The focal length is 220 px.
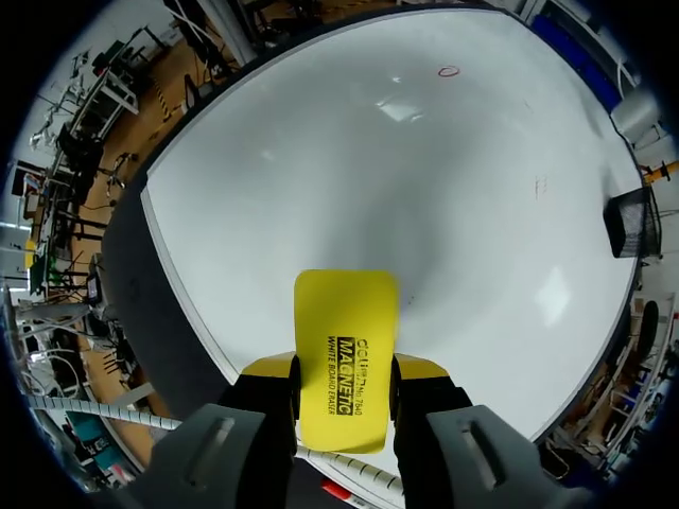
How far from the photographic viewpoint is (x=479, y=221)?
0.157m

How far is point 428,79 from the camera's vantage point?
0.167 m

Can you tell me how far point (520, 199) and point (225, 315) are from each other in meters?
0.285

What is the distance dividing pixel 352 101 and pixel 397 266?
0.157m

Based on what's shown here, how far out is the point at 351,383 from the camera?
0.088 meters

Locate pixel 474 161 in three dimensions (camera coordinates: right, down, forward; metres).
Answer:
(0.114, -0.086, 0.159)

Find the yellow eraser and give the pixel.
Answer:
[346, 317]

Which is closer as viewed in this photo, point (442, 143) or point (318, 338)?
point (318, 338)

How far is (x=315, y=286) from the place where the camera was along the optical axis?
0.095 m

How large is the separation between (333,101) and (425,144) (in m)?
0.096

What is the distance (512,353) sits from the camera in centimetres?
14.7

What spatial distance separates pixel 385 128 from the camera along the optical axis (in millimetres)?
168

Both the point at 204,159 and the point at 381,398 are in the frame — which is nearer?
the point at 381,398

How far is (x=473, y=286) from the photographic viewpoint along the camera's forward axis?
0.508 feet

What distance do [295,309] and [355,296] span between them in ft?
0.088

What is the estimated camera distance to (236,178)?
0.177 metres

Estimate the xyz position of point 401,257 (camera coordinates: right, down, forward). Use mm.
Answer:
(42, -2, 161)
